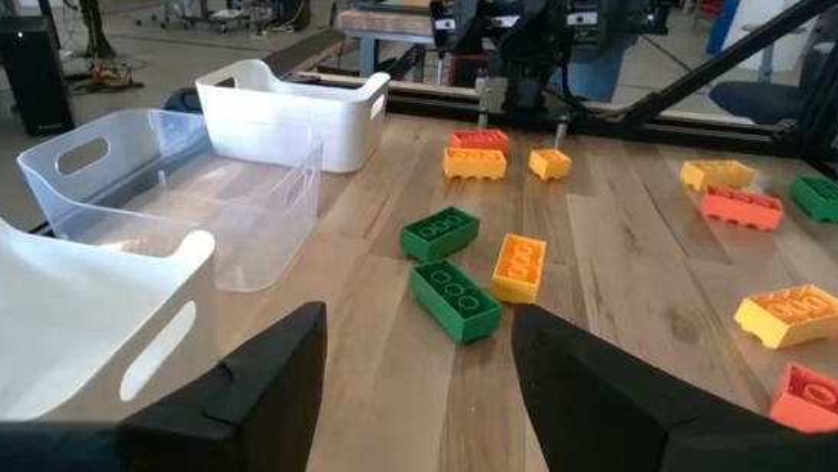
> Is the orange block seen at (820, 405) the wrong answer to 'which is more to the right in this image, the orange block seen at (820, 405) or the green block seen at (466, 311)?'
no
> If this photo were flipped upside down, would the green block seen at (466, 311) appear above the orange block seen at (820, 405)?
no
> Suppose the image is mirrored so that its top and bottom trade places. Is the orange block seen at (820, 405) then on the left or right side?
right
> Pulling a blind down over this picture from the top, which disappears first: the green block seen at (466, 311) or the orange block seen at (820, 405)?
the green block
